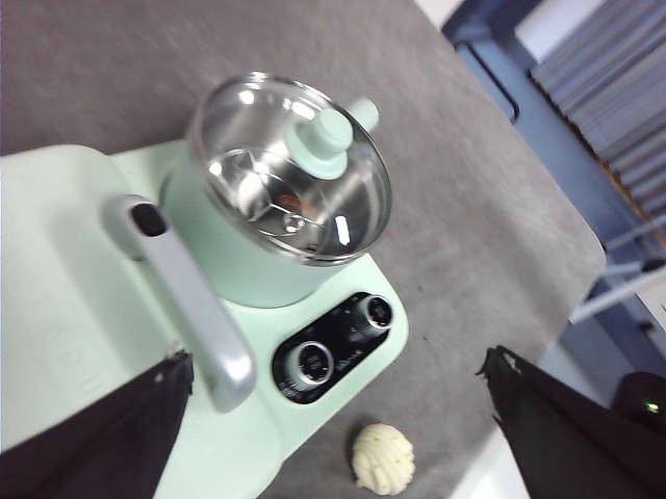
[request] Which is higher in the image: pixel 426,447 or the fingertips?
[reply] The fingertips.
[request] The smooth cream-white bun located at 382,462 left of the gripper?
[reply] No.
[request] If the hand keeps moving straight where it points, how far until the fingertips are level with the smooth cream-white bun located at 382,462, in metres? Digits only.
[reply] 0.203
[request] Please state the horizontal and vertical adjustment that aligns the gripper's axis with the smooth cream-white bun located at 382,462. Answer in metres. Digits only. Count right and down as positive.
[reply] 0.034, 0.233
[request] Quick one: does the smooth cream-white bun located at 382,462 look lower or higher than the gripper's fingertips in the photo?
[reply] Lower.
